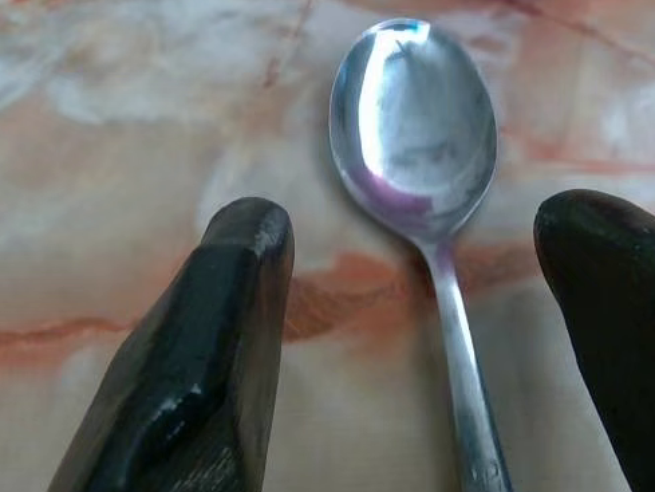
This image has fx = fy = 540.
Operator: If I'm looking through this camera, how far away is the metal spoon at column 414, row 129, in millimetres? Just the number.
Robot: 124
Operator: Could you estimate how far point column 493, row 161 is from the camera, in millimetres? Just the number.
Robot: 123
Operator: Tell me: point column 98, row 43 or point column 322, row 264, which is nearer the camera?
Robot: point column 322, row 264
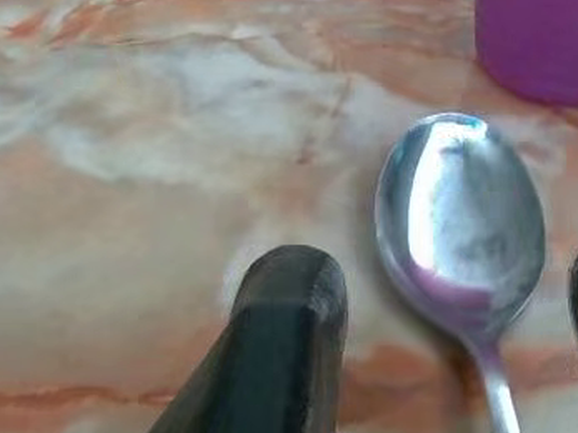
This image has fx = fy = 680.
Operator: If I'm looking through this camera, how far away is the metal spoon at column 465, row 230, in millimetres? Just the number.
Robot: 151
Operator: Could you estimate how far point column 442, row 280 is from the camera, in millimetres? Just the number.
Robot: 144
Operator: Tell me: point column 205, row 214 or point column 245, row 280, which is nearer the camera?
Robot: point column 245, row 280
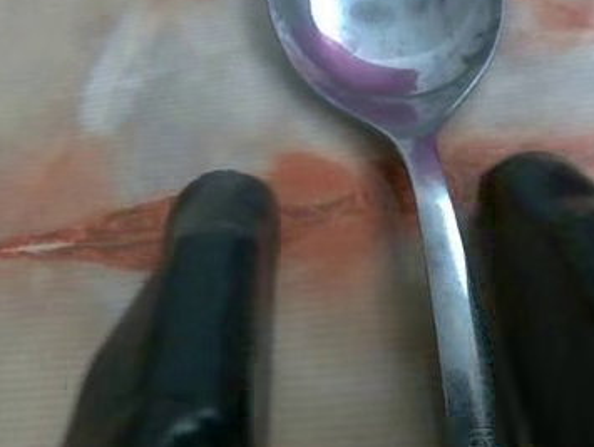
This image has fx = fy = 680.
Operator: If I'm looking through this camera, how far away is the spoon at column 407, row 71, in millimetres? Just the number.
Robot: 117
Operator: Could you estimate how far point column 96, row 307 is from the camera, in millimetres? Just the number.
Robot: 103
